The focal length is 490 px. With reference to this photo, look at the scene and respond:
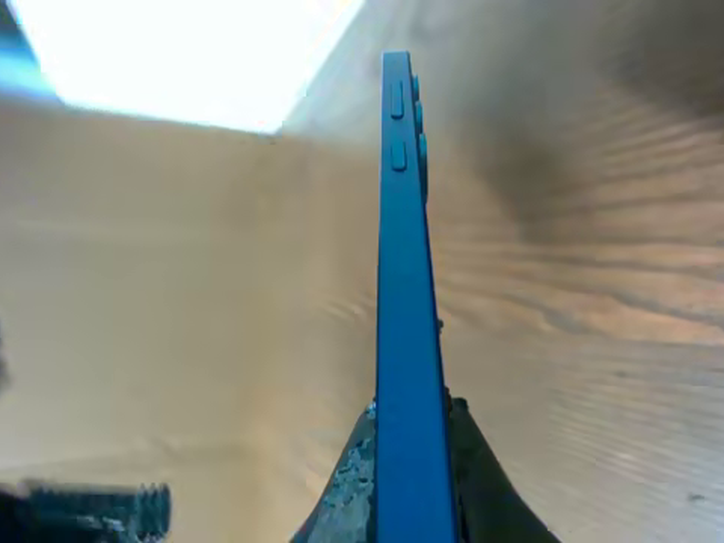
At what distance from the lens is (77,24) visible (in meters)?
0.638

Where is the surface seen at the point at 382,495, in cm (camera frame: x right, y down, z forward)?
(0.3, 3.0, 6.6)

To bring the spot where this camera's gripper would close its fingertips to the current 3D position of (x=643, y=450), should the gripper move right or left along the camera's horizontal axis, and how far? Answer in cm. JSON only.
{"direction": "right", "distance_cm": 11.4}

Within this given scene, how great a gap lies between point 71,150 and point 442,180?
0.753 meters

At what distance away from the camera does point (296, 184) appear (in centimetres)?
79.0

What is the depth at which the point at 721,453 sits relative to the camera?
6.74 inches

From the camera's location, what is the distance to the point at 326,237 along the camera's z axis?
629mm

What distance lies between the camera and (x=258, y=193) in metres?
0.968

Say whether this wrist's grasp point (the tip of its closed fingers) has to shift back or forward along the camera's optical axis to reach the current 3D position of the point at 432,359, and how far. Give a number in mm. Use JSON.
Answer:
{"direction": "back", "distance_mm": 17}

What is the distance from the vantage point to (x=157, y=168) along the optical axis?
2.978 feet

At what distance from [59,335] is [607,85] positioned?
88.4 centimetres

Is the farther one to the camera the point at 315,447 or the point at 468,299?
the point at 315,447

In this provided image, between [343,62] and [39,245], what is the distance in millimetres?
596

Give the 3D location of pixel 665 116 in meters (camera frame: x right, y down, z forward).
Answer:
(0.128, -0.065, 0.196)

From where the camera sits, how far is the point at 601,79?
0.229 metres

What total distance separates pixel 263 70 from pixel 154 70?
0.164m

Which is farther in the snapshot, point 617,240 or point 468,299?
point 468,299

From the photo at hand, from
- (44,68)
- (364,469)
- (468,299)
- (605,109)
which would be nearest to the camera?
(364,469)

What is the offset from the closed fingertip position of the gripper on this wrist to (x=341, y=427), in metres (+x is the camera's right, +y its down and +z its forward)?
(-0.029, 0.142, 0.463)

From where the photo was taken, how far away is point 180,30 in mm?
644

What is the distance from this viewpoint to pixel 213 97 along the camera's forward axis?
832 millimetres

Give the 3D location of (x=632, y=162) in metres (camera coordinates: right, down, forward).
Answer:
(0.122, -0.049, 0.211)

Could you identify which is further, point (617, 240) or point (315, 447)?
point (315, 447)

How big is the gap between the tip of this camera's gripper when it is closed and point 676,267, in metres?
0.159

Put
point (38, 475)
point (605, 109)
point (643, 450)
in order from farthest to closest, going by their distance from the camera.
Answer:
1. point (38, 475)
2. point (605, 109)
3. point (643, 450)

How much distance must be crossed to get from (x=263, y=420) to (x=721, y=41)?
0.905 m

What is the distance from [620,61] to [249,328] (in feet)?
2.693
